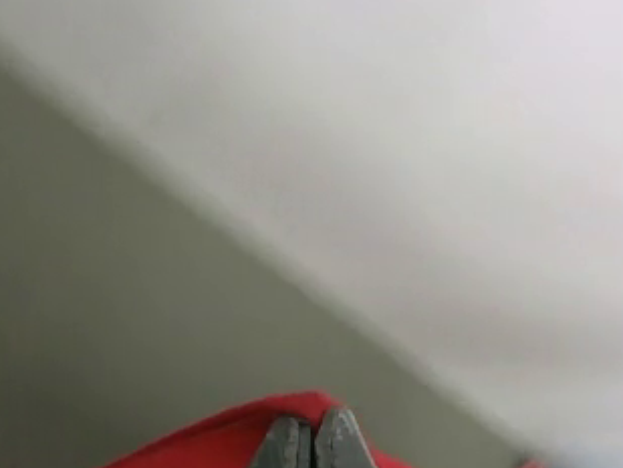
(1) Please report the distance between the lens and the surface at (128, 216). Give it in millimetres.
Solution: 555
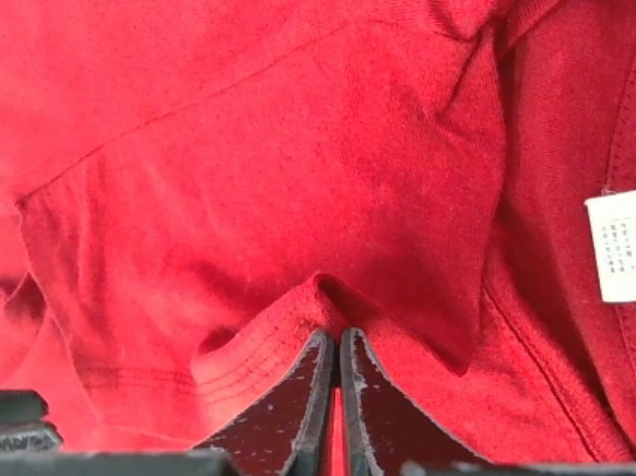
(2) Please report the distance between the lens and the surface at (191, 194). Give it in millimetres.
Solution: 215
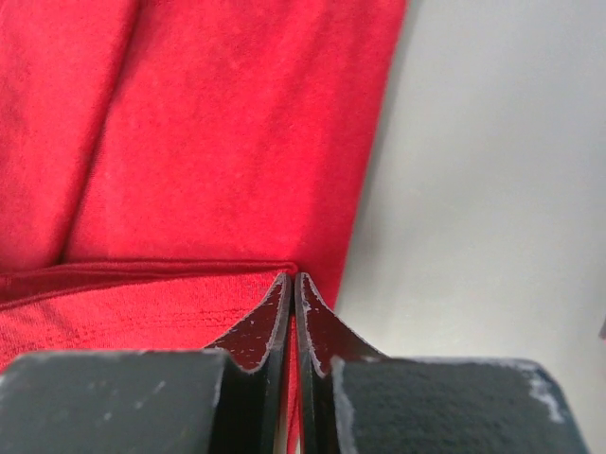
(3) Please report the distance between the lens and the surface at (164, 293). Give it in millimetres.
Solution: 154
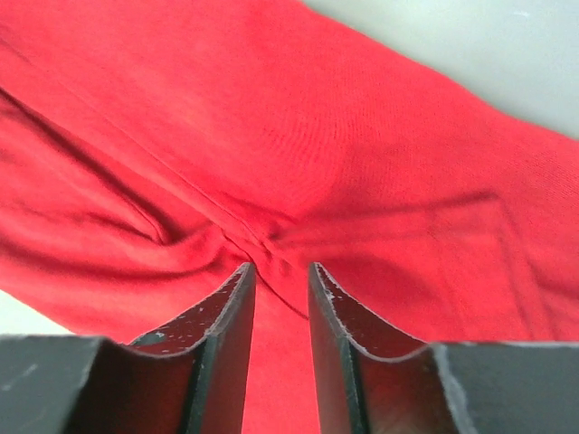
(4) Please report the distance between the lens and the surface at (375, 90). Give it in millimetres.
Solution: 169
